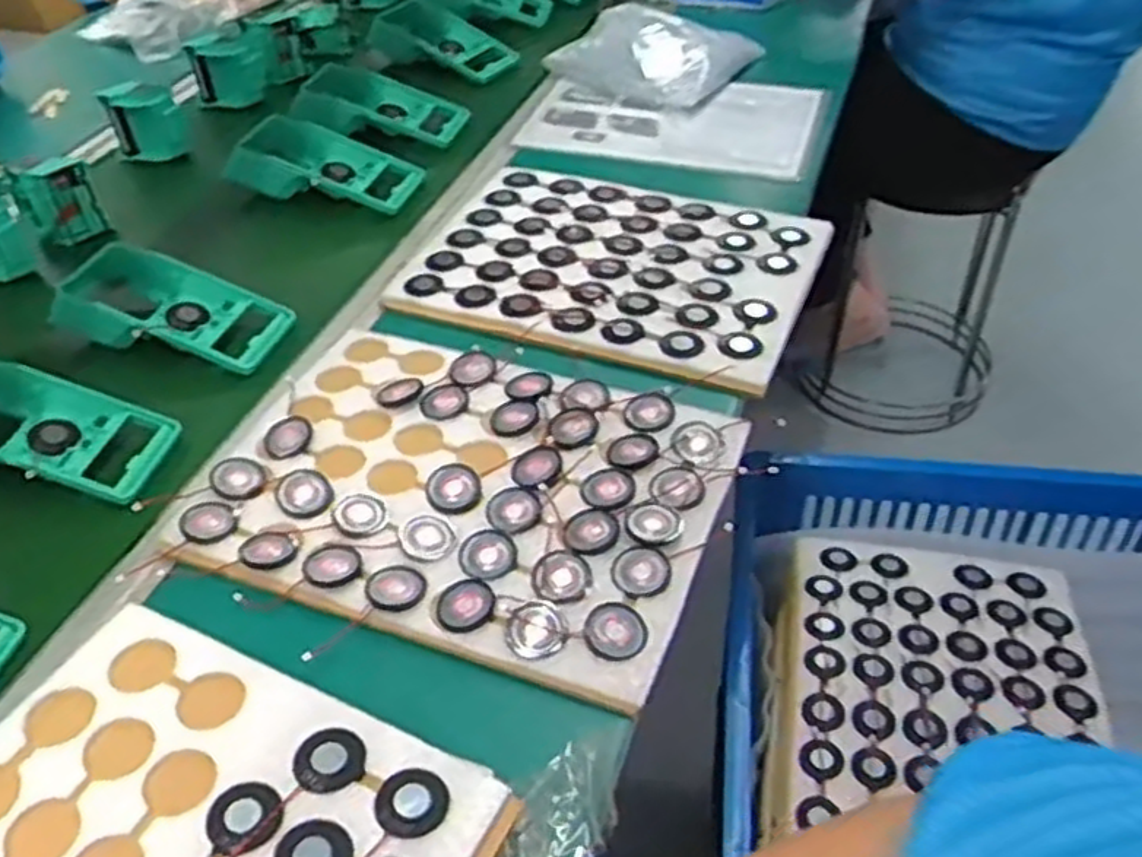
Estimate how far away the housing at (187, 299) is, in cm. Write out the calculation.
Edge pixels: (65, 277), (275, 348)
Real span ≈ 18.2 cm
Apparent span = √((275 - 65)² + (348 - 277)²) = 222 px
Focal length ≈ 940 px
Distance = focal length · real span / apparent span = 940 · 18.2 / 222 = 77.1 cm
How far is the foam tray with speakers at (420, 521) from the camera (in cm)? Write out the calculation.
Edge pixels: (198, 472), (673, 635)
Real span ≈ 33.0 cm
Apparent span = √((673 - 198)² + (635 - 472)²) = 502 px
Distance = focal length · real span / apparent span = 940 · 33.0 / 502 = 61.8 cm
